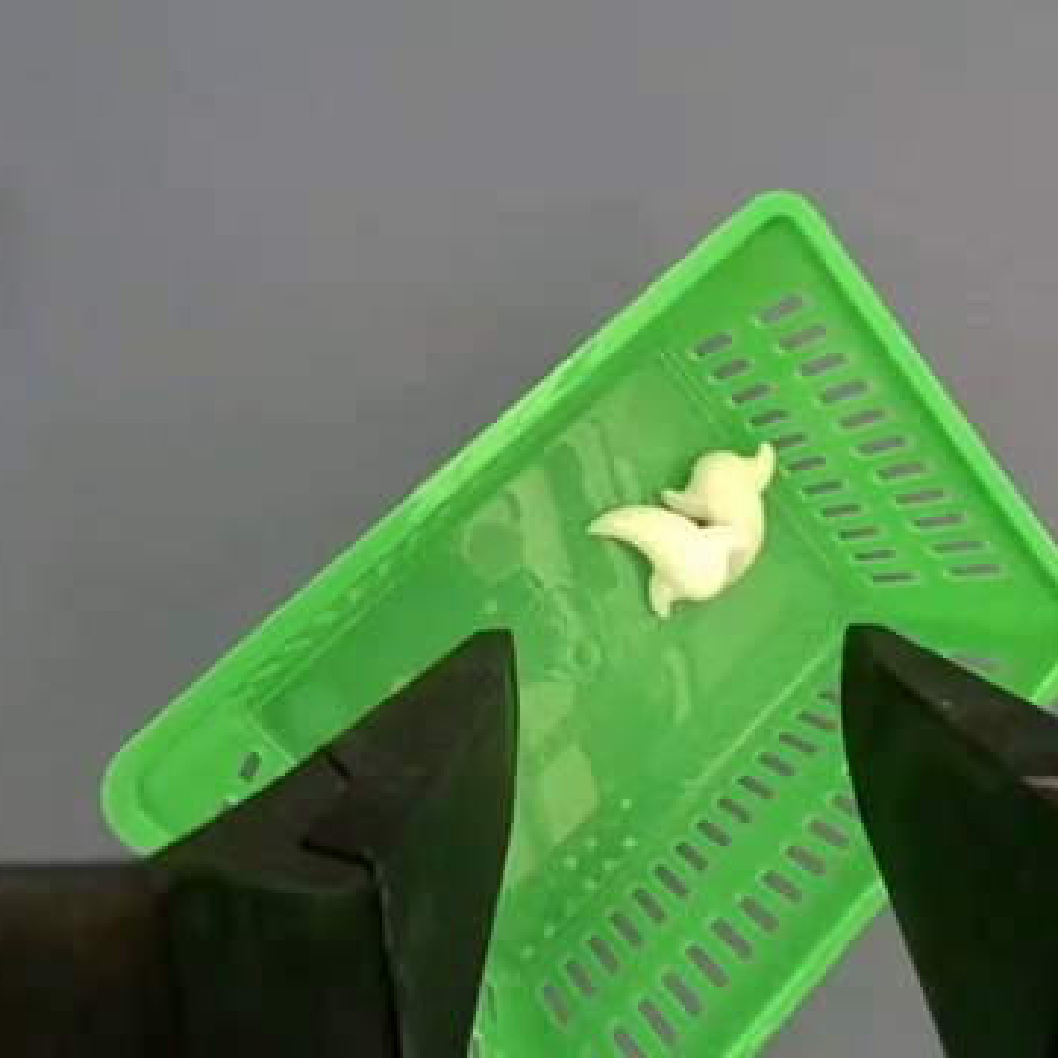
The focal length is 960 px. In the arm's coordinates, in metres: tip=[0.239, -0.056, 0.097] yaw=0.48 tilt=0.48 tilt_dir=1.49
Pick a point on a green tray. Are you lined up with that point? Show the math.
Green tray: pixel (692, 897)
Spot straight below the gripper: (505, 637)
Offset right in the image: about 0.036 m
Offset up in the image: about -0.052 m
Image right, in the arm's axes = (cos(yaw), sin(yaw)) = (cos(0.48), sin(0.48)) = (0.887, 0.462)
Image up, in the arm's axes = (-sin(yaw), cos(yaw)) = (-0.462, 0.887)
Move = offset right * image right + offset up * image up = 0.036 * (0.887, 0.462) + (-0.052) * (-0.462, 0.887) = (0.056, -0.029) m
Goal = tip + move = (0.239, -0.056) + (0.056, -0.029) = (0.295, -0.085) m
Distance to move = sqrt(0.056^2 + (-0.029)^2) = 0.063 m
Lined up (within 0.02 m)? 0.063 >= 0.02, so no
